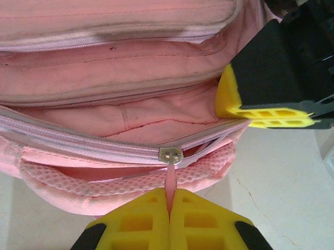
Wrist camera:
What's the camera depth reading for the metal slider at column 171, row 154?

Around 105 millimetres

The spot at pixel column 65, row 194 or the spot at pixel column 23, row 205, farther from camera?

The spot at pixel column 23, row 205

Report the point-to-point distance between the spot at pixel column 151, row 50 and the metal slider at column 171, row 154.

Around 85 millimetres

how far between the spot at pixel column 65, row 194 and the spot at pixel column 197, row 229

Around 101 millimetres

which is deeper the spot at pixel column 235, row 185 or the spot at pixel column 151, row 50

The spot at pixel column 235, row 185

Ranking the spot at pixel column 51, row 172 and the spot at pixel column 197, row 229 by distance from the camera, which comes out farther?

The spot at pixel column 51, row 172

